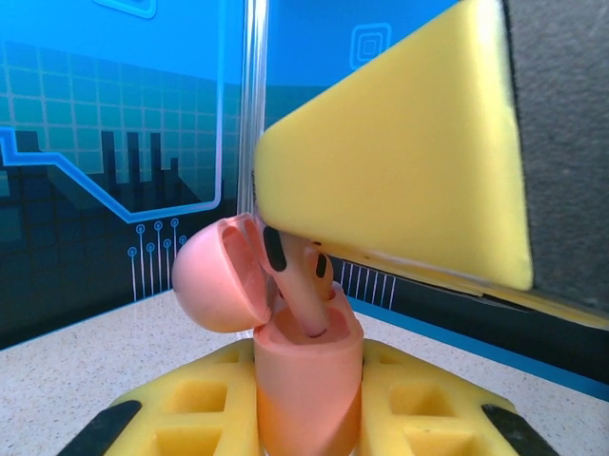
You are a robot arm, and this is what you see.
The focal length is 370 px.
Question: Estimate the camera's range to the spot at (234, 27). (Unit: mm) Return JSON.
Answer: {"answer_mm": 745}

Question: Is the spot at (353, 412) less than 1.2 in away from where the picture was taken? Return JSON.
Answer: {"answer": false}

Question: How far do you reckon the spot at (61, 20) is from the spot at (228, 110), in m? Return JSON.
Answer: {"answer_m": 0.329}

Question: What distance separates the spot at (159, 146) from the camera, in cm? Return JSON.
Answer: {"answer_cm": 66.6}

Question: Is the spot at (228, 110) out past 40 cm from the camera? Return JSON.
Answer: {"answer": true}

